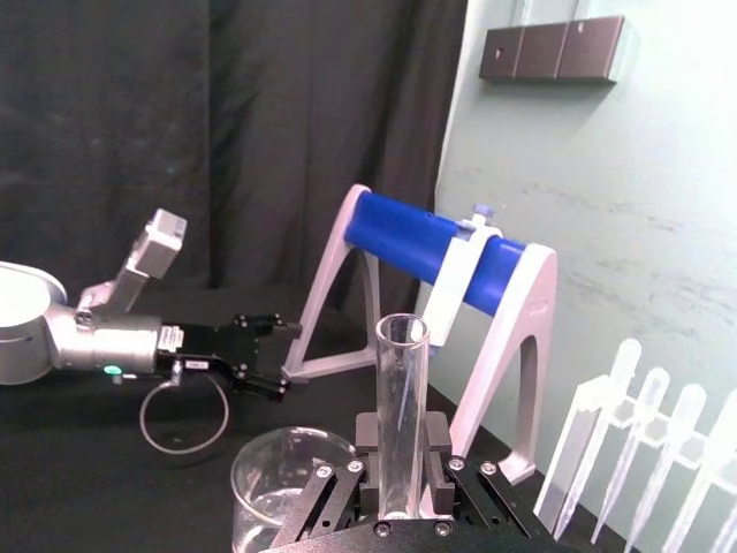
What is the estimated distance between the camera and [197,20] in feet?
2.333

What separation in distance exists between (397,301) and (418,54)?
1.827ft

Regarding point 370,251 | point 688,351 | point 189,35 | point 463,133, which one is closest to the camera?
point 370,251

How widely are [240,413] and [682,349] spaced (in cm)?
63.2

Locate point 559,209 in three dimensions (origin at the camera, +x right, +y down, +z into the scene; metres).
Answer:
(0.341, -0.122, 0.805)

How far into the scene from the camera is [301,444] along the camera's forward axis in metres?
0.357

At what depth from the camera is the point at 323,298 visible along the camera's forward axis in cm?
61.3

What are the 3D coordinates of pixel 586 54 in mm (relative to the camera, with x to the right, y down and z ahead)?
(346, -353, 710)

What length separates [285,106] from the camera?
2.755 feet

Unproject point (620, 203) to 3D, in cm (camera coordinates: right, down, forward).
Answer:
(40.1, -11.8, 71.5)

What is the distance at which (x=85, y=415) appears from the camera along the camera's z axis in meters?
0.502

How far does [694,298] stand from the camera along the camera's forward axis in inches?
25.30

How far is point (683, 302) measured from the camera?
655 mm

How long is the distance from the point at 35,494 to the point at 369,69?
32.43 inches

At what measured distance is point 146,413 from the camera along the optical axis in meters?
0.520

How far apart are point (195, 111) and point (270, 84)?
0.469 ft

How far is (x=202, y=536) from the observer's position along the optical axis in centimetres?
38.7

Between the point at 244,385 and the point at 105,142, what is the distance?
1.697ft

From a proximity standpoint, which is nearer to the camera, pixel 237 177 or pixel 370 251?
pixel 370 251

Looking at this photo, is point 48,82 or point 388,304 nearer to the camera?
point 48,82

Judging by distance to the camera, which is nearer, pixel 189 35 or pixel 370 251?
pixel 370 251

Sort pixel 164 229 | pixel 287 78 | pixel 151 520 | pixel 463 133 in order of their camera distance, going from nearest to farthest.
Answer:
pixel 164 229 < pixel 151 520 < pixel 287 78 < pixel 463 133

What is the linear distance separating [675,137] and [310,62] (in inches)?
23.92
